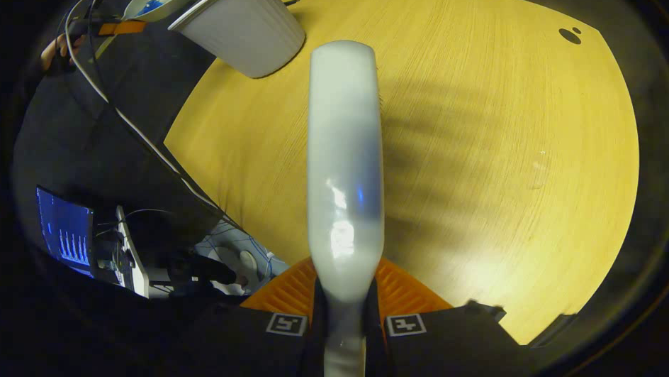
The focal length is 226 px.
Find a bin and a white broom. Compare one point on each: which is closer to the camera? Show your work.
Bin: pixel (242, 24), depth ≈ 28.0 cm
White broom: pixel (346, 148), depth ≈ 9.9 cm
Compare the depths: 9.9 < 28.0
Closer: white broom
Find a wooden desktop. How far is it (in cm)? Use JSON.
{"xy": [490, 135], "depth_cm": 23.6}
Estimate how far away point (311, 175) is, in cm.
10.3
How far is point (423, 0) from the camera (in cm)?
33.9
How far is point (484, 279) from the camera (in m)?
0.189
